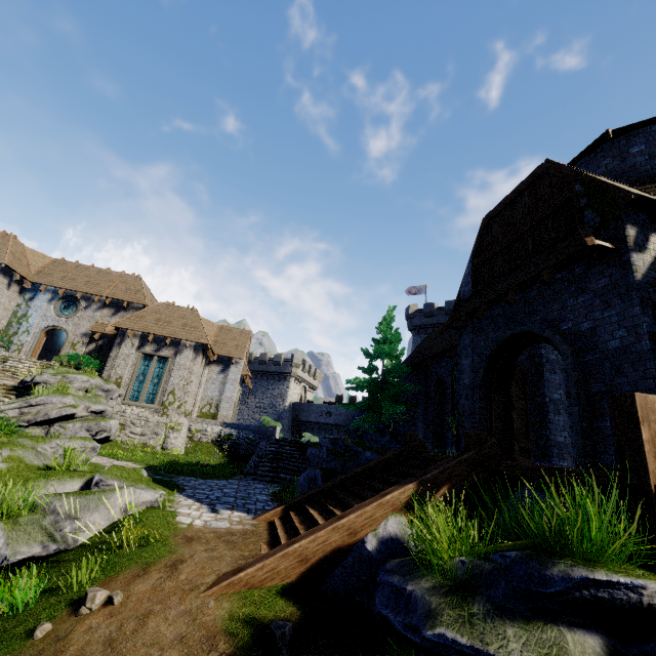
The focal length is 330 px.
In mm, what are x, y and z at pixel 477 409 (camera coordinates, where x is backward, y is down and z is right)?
(-10508, 2611, 4778)

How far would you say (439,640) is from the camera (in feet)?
9.68

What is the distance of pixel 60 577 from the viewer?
5.09m

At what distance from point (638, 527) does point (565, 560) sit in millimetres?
1494

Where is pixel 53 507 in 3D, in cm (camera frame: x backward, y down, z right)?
(-689, 378, -576)

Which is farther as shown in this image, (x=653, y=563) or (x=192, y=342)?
(x=192, y=342)

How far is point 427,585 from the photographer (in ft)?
11.4

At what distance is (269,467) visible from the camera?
15773 millimetres

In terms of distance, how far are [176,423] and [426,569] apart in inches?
894

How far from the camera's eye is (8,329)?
2522 centimetres

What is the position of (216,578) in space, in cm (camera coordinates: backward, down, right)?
(-523, 399, -177)

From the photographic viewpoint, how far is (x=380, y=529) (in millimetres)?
4891

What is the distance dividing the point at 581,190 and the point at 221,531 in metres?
12.0

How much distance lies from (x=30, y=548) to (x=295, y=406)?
4295 cm

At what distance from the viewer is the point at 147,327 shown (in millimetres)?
24422

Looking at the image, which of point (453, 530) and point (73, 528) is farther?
point (73, 528)

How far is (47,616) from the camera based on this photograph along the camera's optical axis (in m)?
4.65

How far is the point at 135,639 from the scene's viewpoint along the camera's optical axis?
4176 millimetres

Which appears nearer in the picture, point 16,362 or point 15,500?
point 15,500

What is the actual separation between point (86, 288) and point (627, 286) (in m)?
33.3

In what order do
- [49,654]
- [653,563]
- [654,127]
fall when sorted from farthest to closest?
[654,127]
[49,654]
[653,563]

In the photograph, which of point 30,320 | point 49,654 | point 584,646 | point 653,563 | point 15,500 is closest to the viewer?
point 584,646

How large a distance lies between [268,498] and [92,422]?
11.0 m
